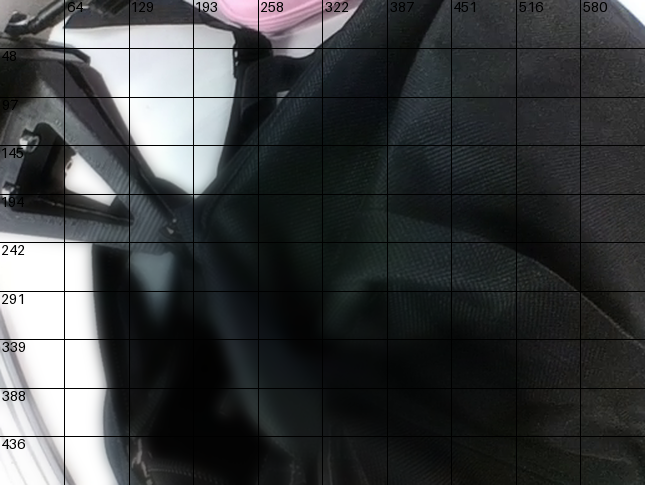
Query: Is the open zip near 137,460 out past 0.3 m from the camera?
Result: No.
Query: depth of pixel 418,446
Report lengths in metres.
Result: 0.154 m.
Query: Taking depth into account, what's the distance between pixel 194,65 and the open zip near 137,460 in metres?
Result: 0.293 m.
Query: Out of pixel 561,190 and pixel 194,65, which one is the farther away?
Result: Pixel 194,65.
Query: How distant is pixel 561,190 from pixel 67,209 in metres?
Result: 0.200 m.
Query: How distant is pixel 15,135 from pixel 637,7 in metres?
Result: 0.475 m.
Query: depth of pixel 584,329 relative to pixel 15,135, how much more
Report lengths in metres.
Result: 0.031 m.
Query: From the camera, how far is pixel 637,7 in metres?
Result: 0.286 m.
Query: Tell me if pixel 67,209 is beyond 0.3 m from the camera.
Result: No.
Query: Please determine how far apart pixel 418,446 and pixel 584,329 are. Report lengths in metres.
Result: 0.081 m.
